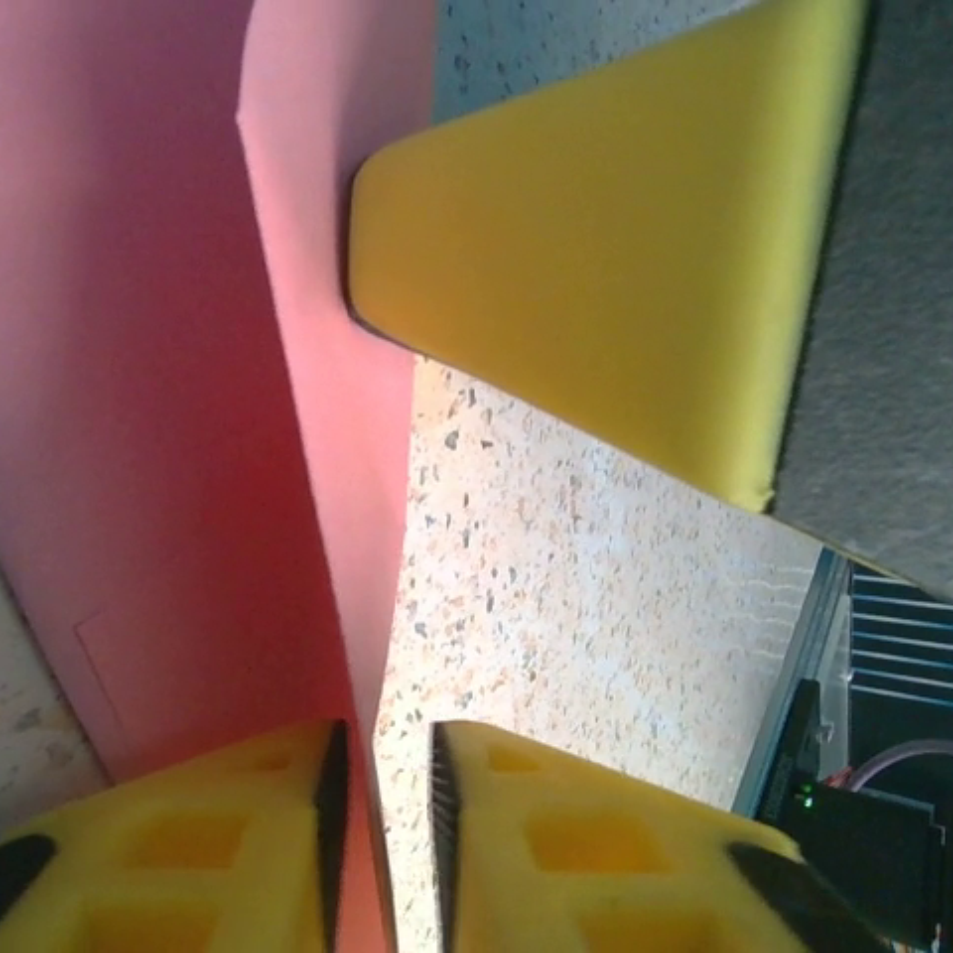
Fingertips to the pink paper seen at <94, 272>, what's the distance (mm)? 64
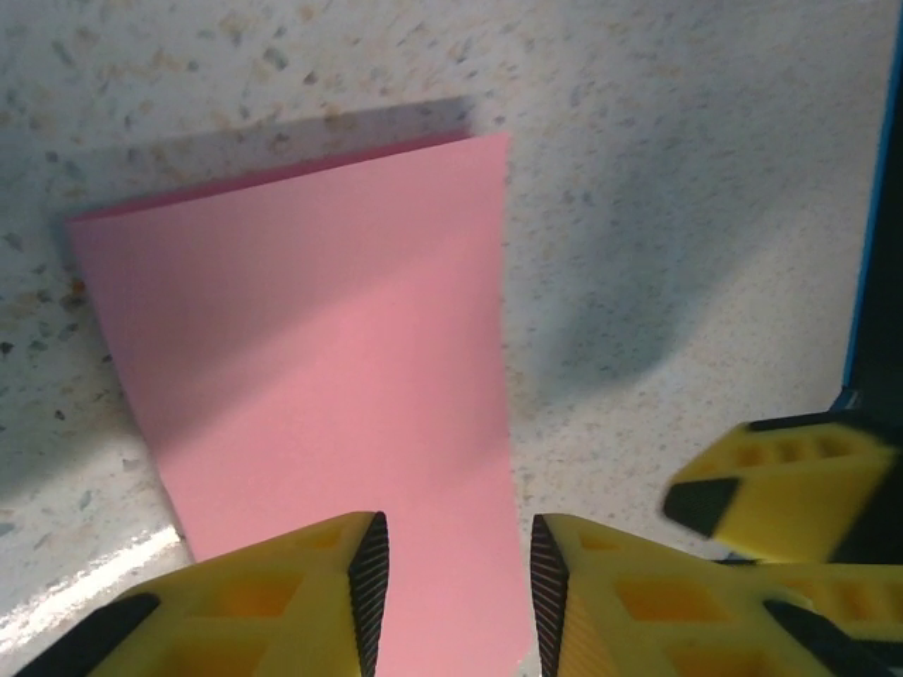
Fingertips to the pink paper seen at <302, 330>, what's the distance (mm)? 58
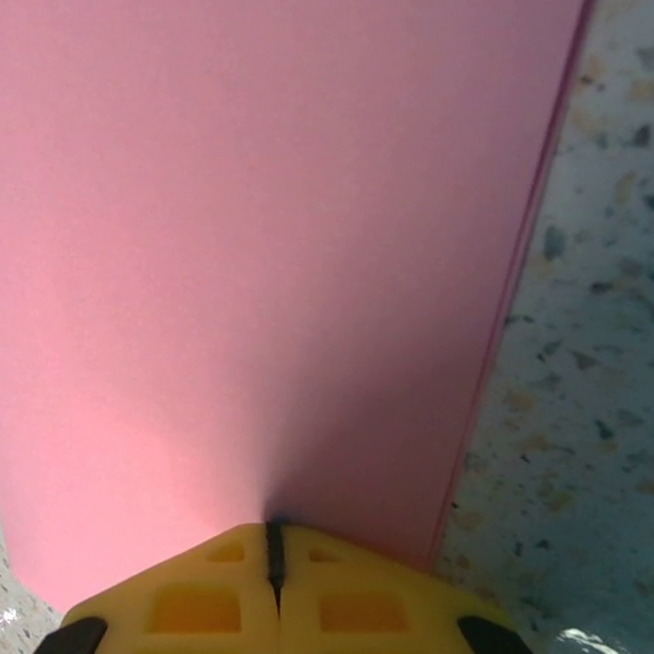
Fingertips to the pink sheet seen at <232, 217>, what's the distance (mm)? 56
